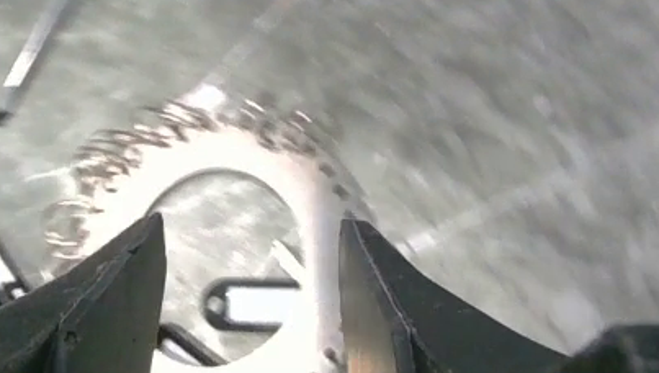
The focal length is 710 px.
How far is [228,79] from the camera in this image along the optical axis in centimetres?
32.4

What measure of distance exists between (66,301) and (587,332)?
223 millimetres

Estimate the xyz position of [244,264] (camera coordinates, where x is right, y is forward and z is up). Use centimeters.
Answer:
(-3.8, 31.1, -3.4)

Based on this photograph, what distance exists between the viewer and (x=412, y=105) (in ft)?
0.983

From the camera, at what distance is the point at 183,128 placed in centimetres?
32.6

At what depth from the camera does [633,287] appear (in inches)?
10.64

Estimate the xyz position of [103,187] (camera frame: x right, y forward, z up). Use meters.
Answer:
(-0.108, 0.334, 0.000)

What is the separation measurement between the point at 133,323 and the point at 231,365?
19.6 centimetres

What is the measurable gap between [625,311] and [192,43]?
216 millimetres

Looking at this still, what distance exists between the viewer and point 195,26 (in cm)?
33.1

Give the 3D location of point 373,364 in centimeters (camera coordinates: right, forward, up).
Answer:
(0.6, 9.8, -2.4)

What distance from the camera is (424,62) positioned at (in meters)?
0.301

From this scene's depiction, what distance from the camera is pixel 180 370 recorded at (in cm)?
31.2

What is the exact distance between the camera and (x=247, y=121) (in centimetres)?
31.9

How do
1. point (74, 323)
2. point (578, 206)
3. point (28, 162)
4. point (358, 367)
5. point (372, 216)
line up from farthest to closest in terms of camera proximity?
1. point (28, 162)
2. point (372, 216)
3. point (578, 206)
4. point (358, 367)
5. point (74, 323)

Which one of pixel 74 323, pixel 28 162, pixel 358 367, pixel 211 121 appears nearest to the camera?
pixel 74 323

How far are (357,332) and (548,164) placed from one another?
7.33 inches

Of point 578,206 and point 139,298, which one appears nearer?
point 139,298

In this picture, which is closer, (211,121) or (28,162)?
(211,121)

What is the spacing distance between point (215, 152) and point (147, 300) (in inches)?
7.59

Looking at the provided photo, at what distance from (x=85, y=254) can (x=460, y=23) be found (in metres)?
0.201

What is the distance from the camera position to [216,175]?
32.0cm

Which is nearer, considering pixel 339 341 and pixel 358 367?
pixel 358 367
